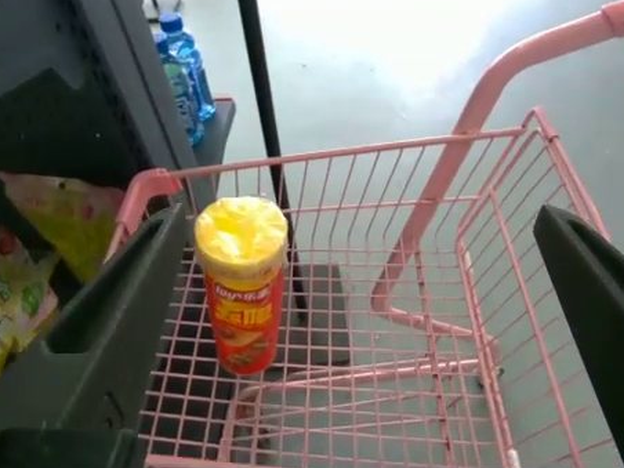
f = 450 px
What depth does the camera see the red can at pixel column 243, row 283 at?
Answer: Approximately 0.346 m.
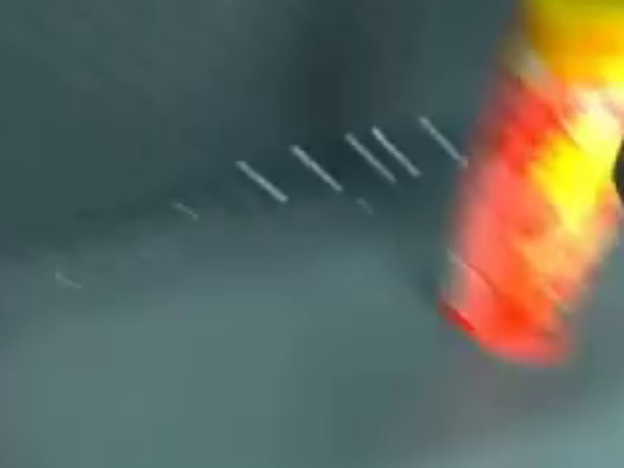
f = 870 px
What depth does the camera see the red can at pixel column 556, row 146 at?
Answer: Approximately 0.422 m.
